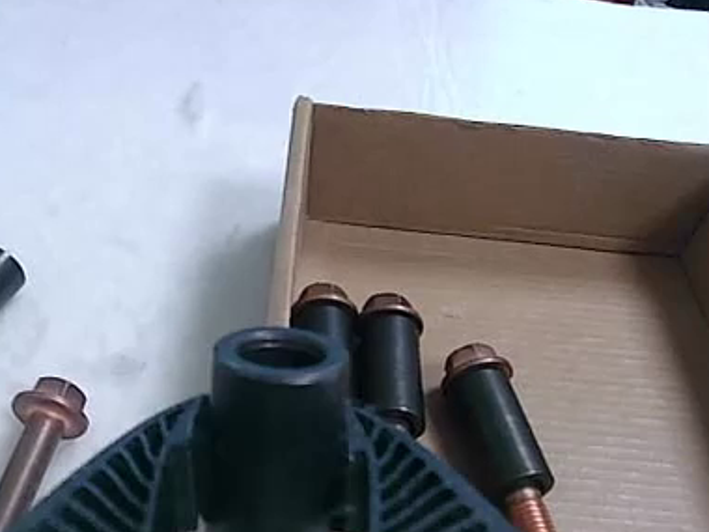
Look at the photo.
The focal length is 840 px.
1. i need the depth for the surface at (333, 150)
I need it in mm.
325 mm
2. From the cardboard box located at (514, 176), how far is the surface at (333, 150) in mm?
72 mm
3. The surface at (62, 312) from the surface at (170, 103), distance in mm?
139 mm
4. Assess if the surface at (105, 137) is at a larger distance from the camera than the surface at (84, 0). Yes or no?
no
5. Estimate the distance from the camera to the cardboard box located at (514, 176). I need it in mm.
334 mm
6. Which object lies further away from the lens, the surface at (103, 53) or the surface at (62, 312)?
the surface at (103, 53)
